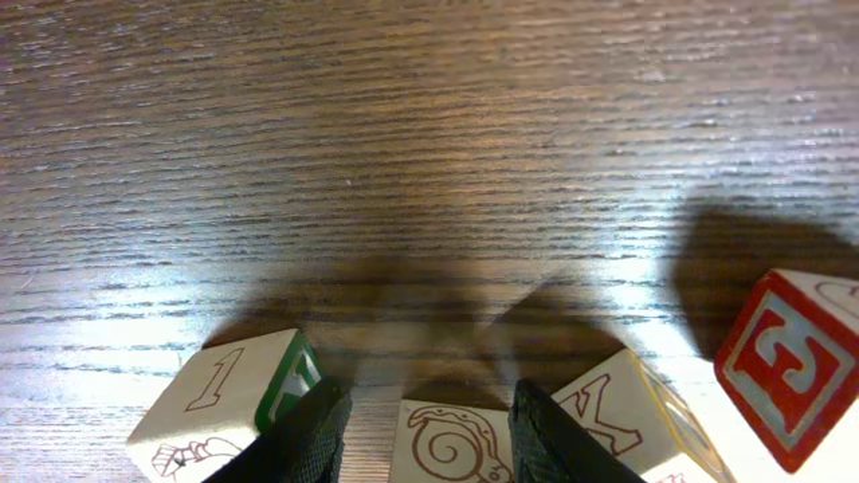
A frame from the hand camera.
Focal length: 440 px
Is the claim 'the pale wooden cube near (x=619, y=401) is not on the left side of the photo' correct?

yes

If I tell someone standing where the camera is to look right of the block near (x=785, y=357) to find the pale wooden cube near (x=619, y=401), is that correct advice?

no

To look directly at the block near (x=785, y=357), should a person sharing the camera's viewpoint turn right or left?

right

